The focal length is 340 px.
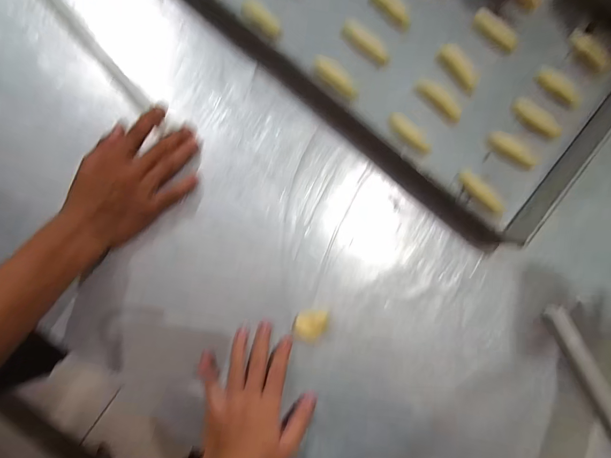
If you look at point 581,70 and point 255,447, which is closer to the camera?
point 255,447

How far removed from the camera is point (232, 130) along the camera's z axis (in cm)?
43.3

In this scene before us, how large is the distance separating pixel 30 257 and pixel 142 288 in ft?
0.378

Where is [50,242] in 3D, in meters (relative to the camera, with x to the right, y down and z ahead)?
(-0.251, 0.013, 0.337)

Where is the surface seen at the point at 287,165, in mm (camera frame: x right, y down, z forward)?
(-22, -81, 433)

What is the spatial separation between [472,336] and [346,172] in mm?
265

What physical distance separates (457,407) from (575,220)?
0.298 metres

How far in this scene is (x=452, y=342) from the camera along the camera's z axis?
0.432 m

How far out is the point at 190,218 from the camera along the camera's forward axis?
419 millimetres

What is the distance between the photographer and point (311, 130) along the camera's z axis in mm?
437

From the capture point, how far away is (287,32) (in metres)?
0.438

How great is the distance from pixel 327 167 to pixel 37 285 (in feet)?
1.081

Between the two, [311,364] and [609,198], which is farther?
[609,198]

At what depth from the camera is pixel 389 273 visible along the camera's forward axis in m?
0.430

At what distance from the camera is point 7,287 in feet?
0.989

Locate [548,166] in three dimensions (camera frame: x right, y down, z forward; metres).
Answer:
(0.323, -0.083, 0.449)

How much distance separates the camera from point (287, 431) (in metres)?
0.370

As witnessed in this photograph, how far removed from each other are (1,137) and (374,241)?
46.4cm

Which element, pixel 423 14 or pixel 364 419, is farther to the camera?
pixel 423 14

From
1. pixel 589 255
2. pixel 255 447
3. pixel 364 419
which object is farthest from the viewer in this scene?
pixel 589 255

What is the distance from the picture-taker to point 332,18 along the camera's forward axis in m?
0.445

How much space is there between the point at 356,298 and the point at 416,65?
32.0 cm

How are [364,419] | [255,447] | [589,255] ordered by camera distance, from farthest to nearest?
1. [589,255]
2. [364,419]
3. [255,447]
